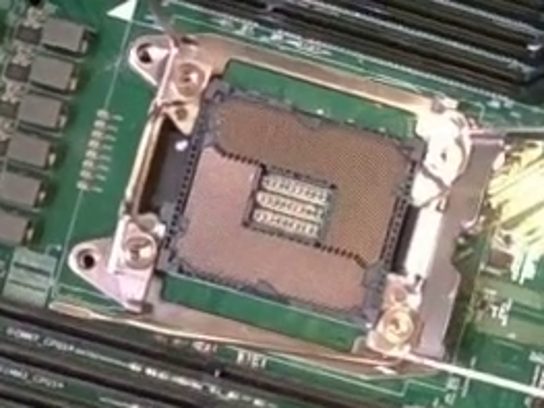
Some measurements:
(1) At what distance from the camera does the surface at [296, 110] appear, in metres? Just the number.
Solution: 0.220
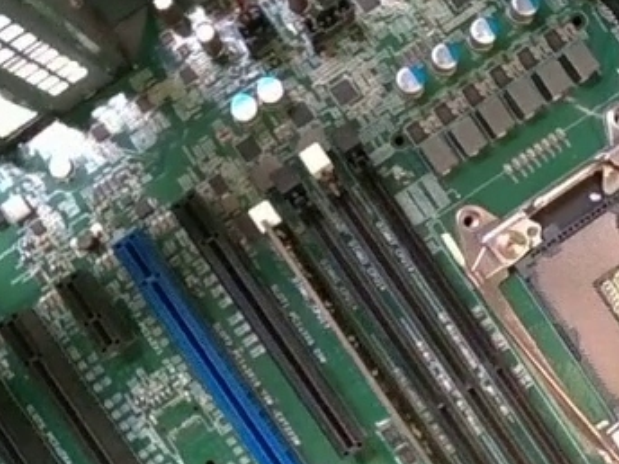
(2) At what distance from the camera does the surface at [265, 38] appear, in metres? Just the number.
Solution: 0.215
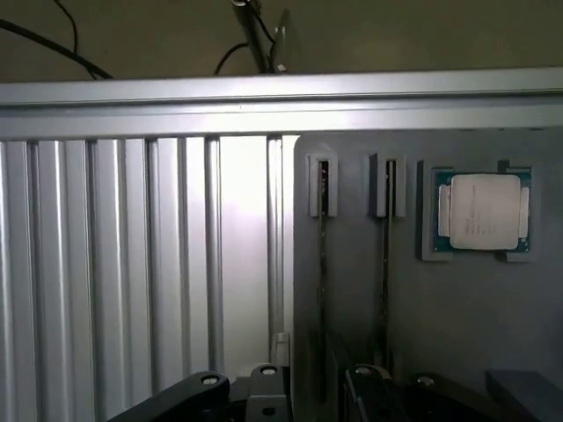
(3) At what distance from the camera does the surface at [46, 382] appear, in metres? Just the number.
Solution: 0.234
